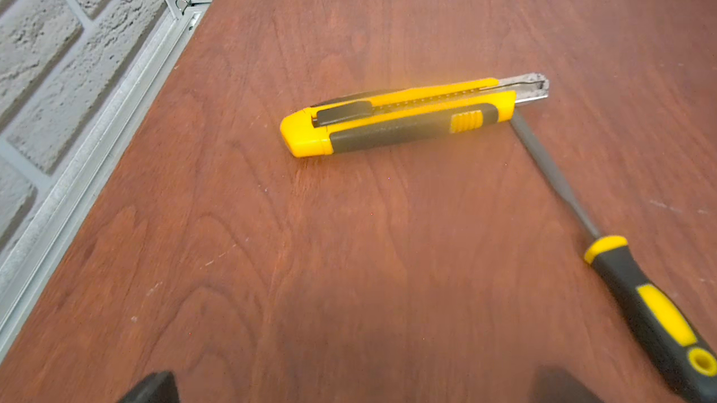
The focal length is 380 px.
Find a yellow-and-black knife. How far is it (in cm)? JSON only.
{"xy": [379, 117], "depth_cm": 21.8}
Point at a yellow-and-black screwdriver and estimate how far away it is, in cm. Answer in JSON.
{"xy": [688, 364], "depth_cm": 13.0}
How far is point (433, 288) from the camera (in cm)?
17.5
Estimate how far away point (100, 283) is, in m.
0.201
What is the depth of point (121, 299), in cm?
19.4
